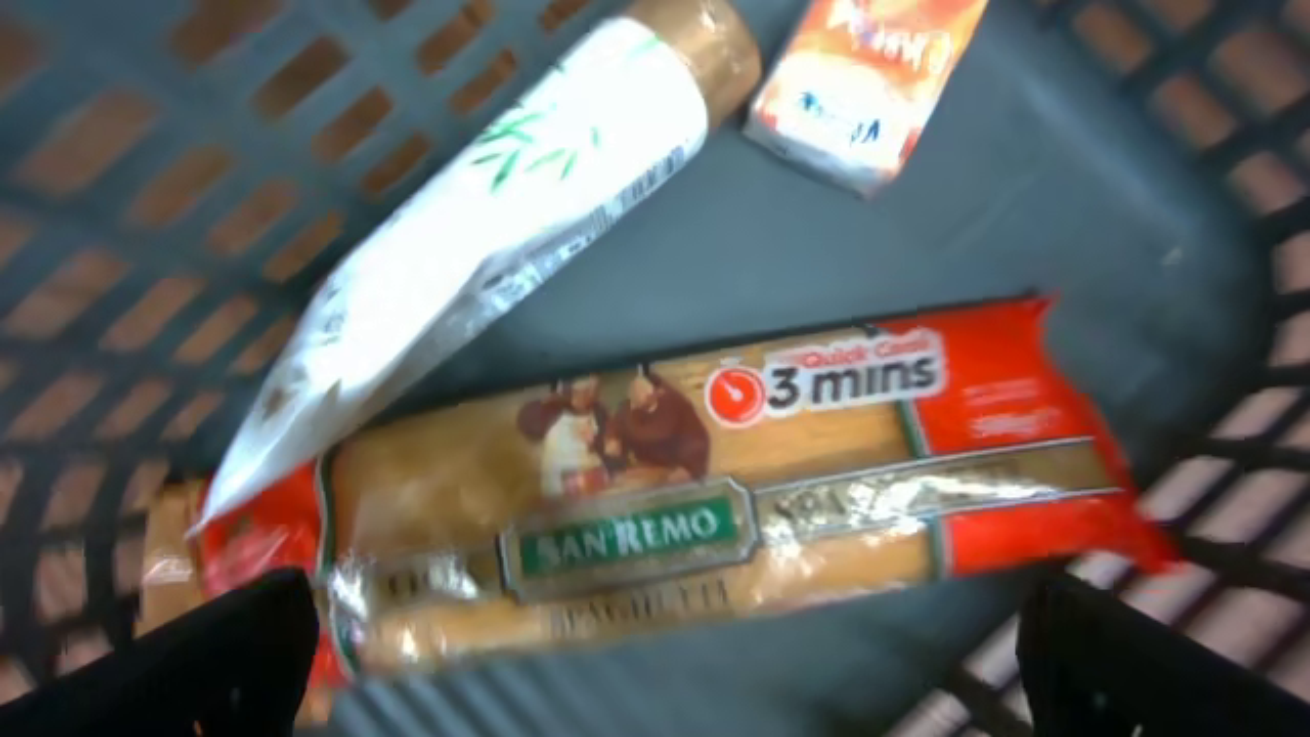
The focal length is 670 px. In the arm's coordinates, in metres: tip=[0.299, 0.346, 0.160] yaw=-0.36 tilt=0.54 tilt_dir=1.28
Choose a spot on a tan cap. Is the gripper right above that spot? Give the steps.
Tan cap: pixel (699, 33)
Where the gripper would land: (668, 513)
Error right in the picture: about 0.008 m
Error up in the picture: about 0.147 m
Picture right, in the arm's axes = (cos(yaw), sin(yaw)) = (cos(-0.36), sin(-0.36)) = (0.936, -0.352)
Picture up, in the arm's axes = (-sin(yaw), cos(yaw)) = (0.352, 0.936)
Move = error right * picture right + error up * picture up = 0.008 * (0.936, -0.352) + 0.147 * (0.352, 0.936) = (0.059, 0.135) m
Target = tip + move = (0.299, 0.346) + (0.059, 0.135) = (0.358, 0.481) m
Length of the move = sqrt(0.059^2 + 0.135^2) = 0.147 m
Lined up (within 0.02 m)? 0.147 >= 0.02, so no
